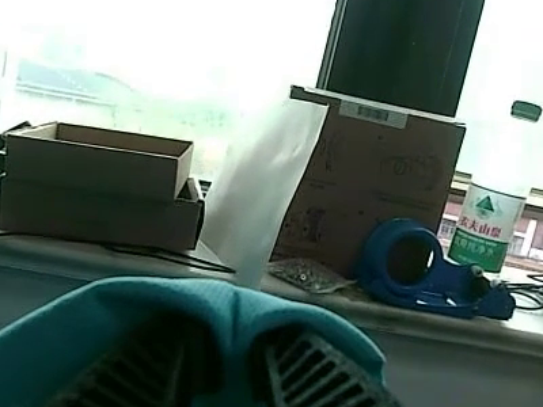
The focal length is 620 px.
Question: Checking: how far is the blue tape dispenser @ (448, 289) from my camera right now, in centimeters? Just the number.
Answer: 58.1

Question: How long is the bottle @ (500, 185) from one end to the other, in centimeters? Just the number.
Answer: 16.3

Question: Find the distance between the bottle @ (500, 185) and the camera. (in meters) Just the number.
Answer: 0.595

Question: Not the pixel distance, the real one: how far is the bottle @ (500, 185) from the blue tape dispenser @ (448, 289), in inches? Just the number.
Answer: 4.5

